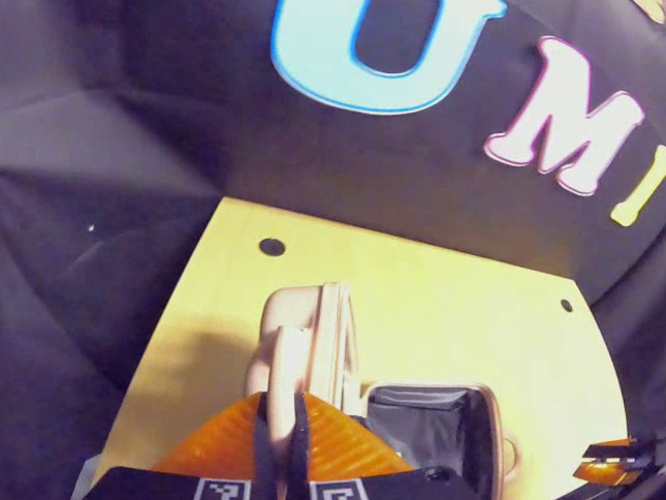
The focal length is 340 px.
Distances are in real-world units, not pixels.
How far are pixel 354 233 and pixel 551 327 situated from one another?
607 millimetres

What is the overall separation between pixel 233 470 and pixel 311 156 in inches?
21.74

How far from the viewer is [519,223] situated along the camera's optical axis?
26.46 inches

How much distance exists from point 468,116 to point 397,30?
195 mm

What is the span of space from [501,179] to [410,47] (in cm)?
33.6

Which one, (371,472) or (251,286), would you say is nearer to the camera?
(371,472)

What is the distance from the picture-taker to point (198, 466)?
0.070 meters

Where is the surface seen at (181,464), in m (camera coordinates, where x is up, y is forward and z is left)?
(-0.071, 0.069, 0.040)

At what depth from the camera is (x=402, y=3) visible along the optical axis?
0.301 metres

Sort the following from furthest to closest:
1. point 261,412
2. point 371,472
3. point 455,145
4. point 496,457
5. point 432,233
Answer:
point 432,233, point 455,145, point 496,457, point 261,412, point 371,472

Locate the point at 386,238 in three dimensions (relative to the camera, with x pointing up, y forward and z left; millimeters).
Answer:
(31, 780, -129)

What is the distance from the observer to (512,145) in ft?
1.629

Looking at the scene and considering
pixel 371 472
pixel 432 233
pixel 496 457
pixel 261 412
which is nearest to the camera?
pixel 371 472

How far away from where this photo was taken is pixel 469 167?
0.555m

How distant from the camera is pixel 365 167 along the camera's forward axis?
57.5 cm

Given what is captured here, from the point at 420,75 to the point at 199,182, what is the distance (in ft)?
1.580

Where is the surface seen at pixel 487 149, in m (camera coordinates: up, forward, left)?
(0.195, 0.513, -0.279)

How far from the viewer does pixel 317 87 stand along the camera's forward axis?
43.3 cm

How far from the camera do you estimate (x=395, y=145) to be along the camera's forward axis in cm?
52.6

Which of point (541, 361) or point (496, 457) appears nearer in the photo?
point (496, 457)

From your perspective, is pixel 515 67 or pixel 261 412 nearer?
pixel 261 412

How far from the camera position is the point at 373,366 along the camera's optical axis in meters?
0.516

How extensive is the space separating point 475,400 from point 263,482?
1.581ft
